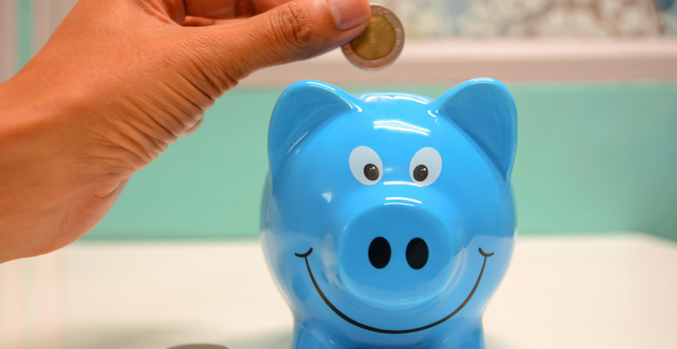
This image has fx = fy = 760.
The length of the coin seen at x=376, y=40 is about twenty-six millimetres.
